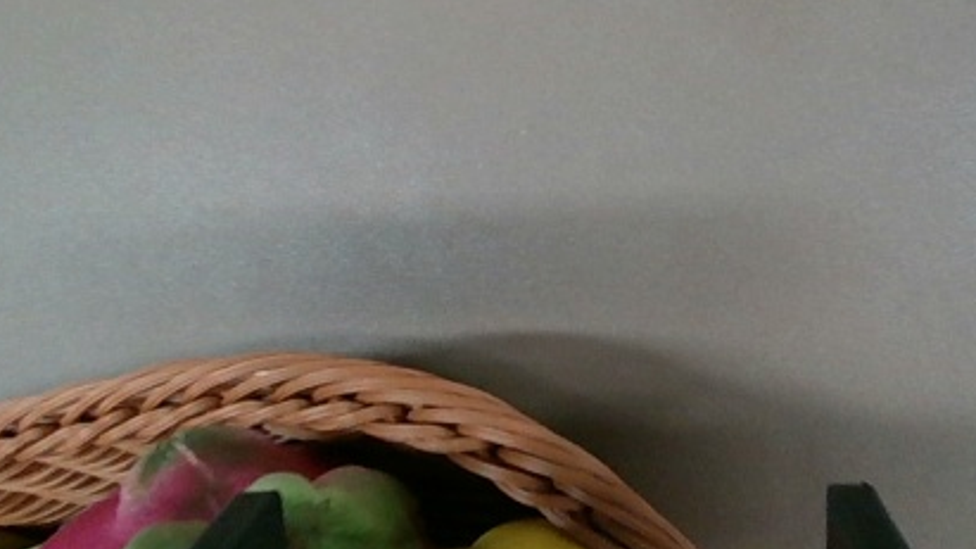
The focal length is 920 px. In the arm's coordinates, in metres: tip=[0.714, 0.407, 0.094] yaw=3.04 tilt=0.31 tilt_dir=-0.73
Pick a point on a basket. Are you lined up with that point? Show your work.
Basket: at (13, 464)
Spot straight below the gripper: (595, 472)
Error right in the picture: about -0.162 m
Error up in the picture: about -0.009 m
Picture right, in the arm's axes = (cos(yaw), sin(yaw)) = (cos(3.04), sin(3.04)) = (-0.995, 0.101)
Picture up, in the arm's axes = (-sin(yaw), cos(yaw)) = (-0.101, -0.995)
Move = error right * picture right + error up * picture up = -0.162 * (-0.995, 0.101) + (-0.009) * (-0.101, -0.995) = (0.162, -0.007) m
Goal = tip + move = (0.714, 0.407) + (0.162, -0.007) = (0.876, 0.400) m
Length of the move = sqrt(0.162^2 + (-0.007)^2) = 0.162 m
Lined up (within 0.02 m)? 0.162 >= 0.02, so no
